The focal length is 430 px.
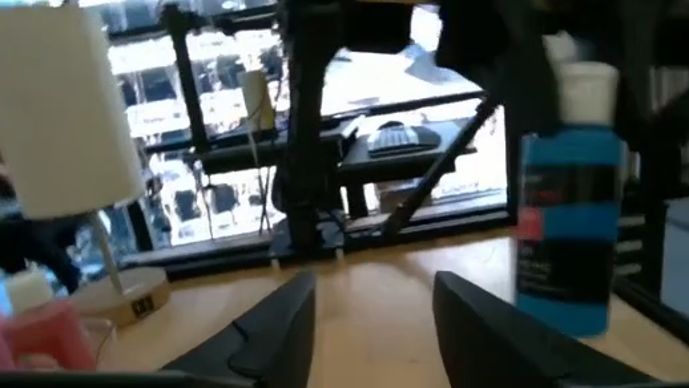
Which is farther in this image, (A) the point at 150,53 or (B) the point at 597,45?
(A) the point at 150,53

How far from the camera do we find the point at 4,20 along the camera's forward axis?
483mm

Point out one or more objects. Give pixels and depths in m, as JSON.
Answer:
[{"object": "blue paint bottle", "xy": [564, 223], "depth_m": 0.176}]

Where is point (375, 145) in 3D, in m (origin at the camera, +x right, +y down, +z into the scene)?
(0.087, -0.136, 1.230)

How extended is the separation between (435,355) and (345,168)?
0.740m

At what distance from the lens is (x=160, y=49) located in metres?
3.139

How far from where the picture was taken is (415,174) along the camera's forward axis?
3.611 feet

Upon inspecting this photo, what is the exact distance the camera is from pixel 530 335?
71 mm

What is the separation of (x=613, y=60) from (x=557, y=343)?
17.1cm

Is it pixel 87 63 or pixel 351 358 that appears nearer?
pixel 351 358

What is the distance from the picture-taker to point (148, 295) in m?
0.603

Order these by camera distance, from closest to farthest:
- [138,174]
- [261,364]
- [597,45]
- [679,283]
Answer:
[261,364], [597,45], [138,174], [679,283]

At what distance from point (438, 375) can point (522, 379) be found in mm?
363

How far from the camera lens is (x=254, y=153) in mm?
1156

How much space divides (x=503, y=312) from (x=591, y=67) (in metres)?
0.146

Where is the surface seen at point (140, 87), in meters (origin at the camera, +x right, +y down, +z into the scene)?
(-1.531, -0.800, 3.210)

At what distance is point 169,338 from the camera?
1.741 feet

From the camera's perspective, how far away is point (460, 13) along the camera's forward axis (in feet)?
0.670
